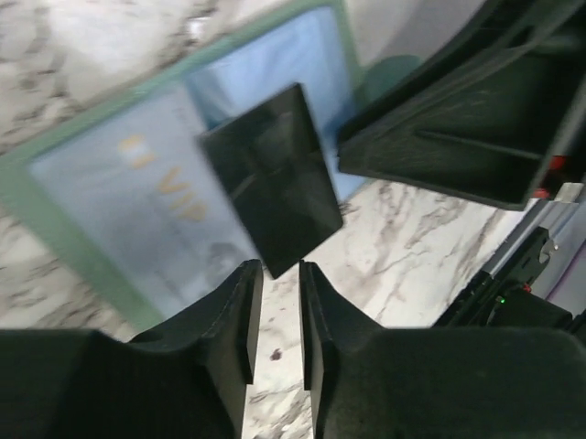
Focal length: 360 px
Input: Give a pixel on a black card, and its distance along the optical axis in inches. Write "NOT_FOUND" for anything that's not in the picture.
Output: (270, 187), 6.8 inches
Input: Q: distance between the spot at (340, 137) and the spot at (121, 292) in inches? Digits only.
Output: 4.8
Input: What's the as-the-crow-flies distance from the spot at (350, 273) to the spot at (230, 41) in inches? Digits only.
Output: 6.2
